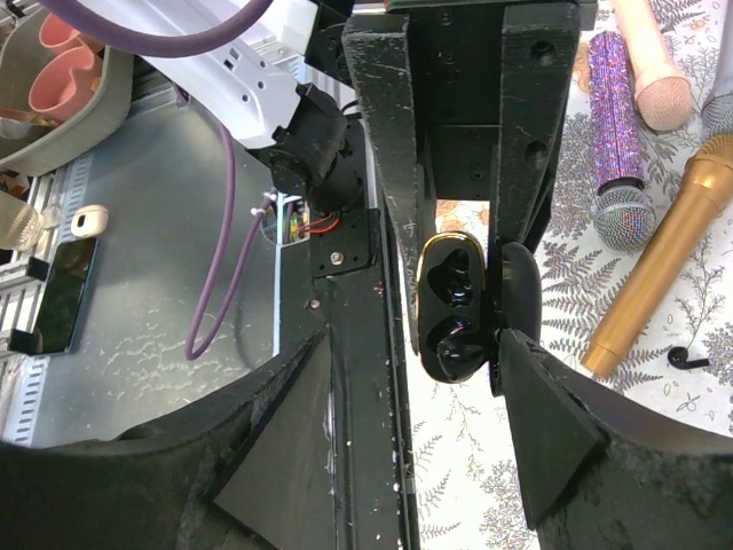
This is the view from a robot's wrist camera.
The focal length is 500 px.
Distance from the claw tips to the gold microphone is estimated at 37.8 centimetres.
